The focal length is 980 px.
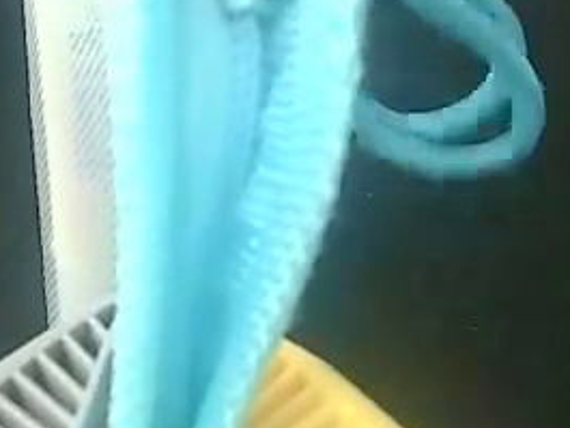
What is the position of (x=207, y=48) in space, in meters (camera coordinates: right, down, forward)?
(-0.009, -0.018, 0.107)

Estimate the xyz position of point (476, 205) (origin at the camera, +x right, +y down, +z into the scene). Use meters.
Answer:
(0.059, -0.003, 0.307)

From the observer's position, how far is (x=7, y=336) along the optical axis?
327 mm

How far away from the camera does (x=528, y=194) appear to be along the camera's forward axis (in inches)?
12.02

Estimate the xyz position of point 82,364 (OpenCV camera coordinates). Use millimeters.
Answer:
(-23, 17, 114)

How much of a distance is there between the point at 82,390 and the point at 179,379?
0.011 meters

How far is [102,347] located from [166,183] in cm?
2.4

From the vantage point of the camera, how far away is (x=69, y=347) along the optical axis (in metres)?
0.117

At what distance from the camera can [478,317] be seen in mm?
288

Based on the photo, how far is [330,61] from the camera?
0.106 metres

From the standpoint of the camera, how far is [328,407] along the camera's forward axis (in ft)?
0.361

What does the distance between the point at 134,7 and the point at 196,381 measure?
4.1 cm

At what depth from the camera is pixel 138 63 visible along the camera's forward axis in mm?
105

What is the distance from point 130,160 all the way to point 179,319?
0.018 m

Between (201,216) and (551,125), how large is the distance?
0.232 meters

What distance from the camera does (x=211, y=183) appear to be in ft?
0.355

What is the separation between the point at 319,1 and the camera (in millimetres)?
107

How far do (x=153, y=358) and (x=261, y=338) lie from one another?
12mm
